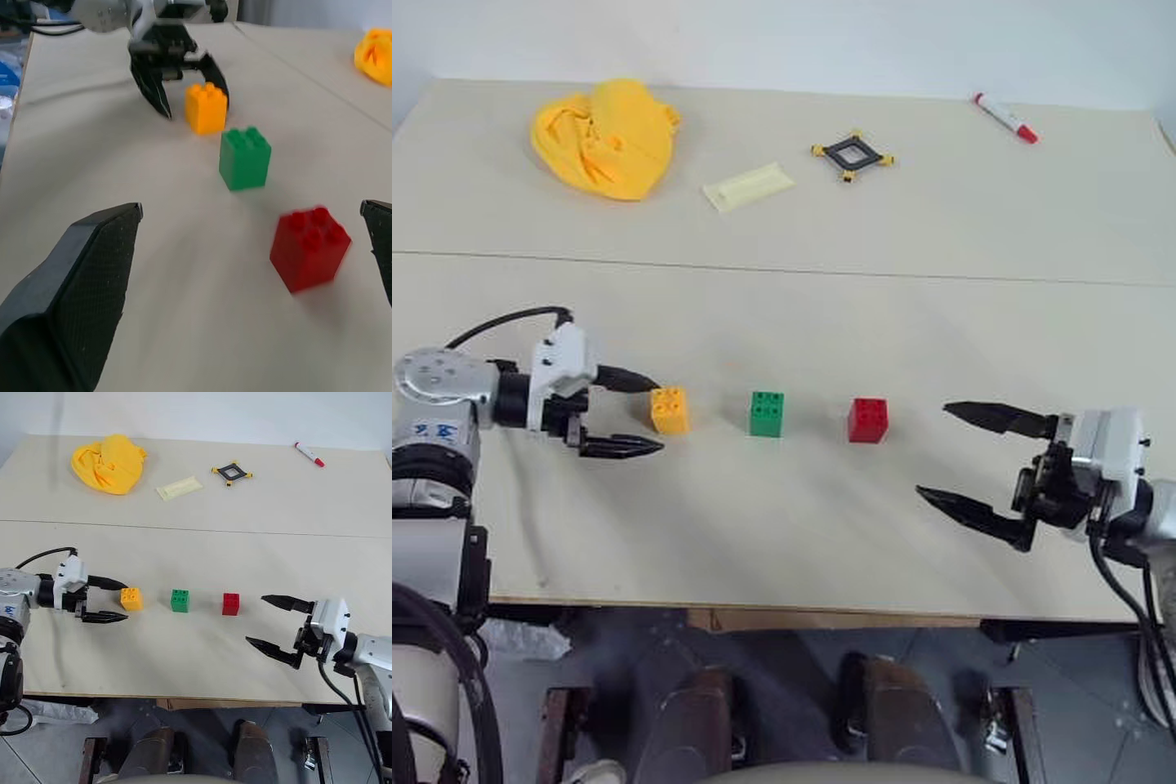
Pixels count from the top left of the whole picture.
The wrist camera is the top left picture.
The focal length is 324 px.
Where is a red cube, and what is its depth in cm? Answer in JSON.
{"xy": [309, 247], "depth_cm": 18.1}
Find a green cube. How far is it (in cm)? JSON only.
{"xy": [245, 158], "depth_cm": 25.3}
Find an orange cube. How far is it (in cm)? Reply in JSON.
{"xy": [206, 107], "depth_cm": 31.7}
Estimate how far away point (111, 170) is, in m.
0.275
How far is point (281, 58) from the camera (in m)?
0.603
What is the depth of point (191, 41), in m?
0.342
